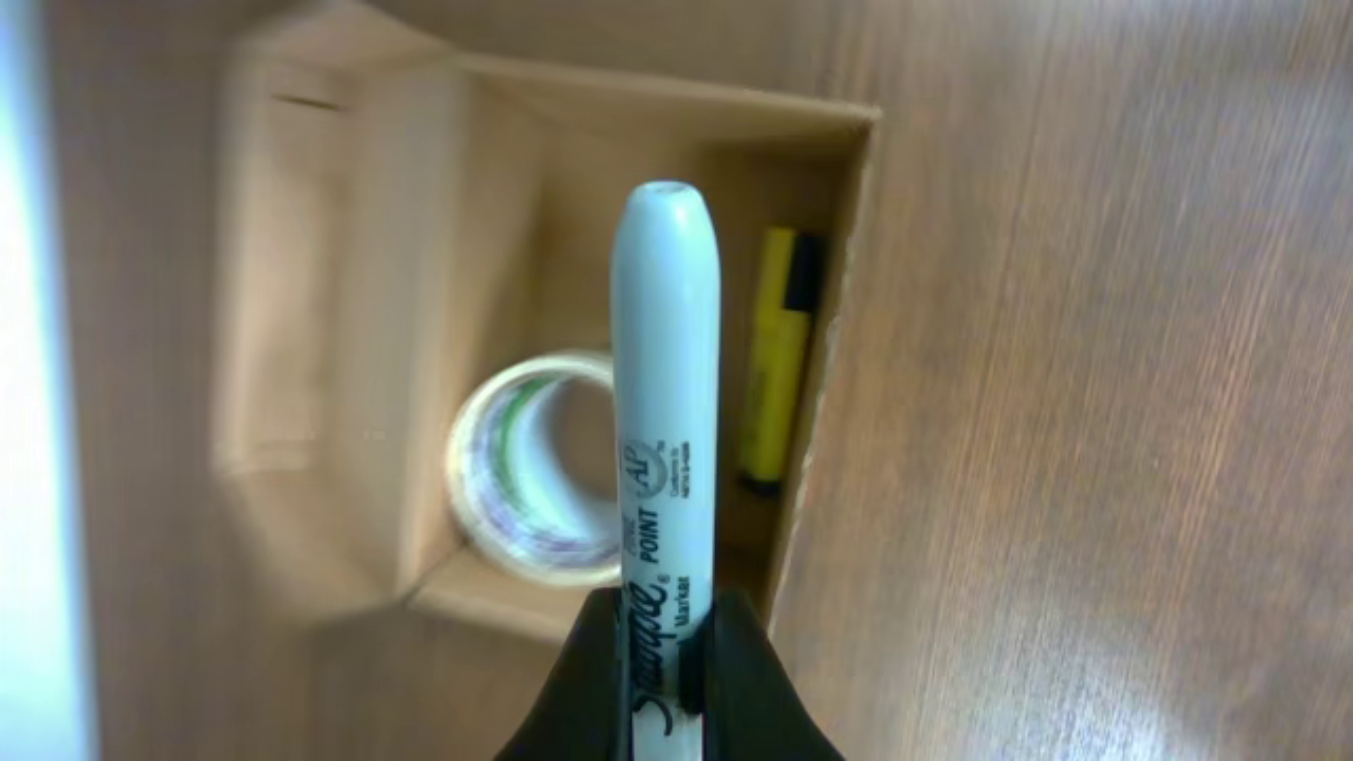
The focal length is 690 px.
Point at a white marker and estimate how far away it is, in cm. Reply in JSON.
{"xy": [664, 256], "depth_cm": 7.3}
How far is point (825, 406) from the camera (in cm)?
31.3
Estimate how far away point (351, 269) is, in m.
0.33
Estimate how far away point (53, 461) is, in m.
0.38
